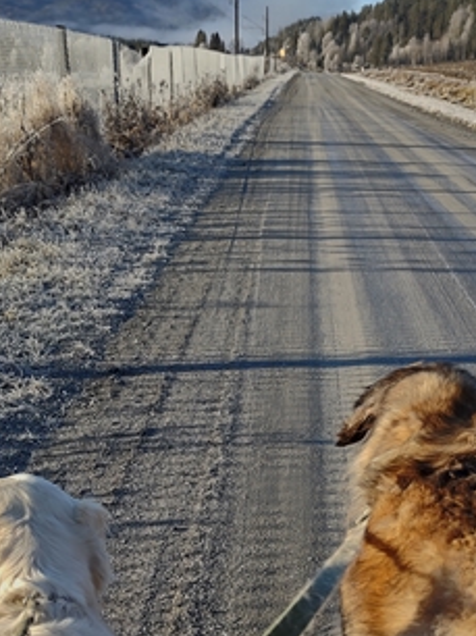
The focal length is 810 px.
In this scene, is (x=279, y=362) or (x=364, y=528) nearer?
(x=364, y=528)

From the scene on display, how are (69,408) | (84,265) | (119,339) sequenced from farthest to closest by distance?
(84,265)
(119,339)
(69,408)

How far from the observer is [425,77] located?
2623 inches

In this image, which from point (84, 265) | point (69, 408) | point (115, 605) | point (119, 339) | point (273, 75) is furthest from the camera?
point (273, 75)

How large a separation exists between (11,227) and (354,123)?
20.0 meters

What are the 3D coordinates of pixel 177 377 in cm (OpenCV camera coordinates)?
(-43, 43, 587)

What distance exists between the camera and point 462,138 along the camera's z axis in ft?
75.9

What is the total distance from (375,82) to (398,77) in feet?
18.8

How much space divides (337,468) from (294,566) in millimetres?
1016

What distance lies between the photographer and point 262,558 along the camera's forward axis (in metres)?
3.72

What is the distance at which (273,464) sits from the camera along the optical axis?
464 cm

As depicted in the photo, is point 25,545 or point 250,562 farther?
point 250,562

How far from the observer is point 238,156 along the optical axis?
18.3 m

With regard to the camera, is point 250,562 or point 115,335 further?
point 115,335

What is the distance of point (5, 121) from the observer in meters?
11.3

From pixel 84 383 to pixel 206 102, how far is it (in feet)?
83.6

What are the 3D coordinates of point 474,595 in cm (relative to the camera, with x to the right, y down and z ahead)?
(56, 66, 182)

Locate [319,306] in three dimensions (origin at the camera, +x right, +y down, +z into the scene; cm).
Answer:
(77, -10, 765)

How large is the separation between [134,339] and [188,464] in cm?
217

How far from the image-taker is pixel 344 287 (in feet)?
27.1

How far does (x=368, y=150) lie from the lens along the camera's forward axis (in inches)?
779

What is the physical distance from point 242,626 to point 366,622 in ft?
4.03

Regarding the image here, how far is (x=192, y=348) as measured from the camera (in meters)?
6.46
